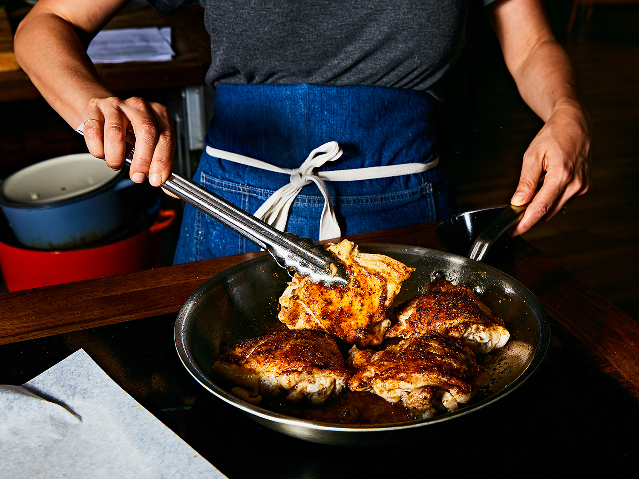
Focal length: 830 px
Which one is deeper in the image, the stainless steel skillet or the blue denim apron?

blue denim apron

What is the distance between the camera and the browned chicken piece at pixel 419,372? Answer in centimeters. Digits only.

64.6

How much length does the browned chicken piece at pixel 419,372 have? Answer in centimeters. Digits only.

11.2

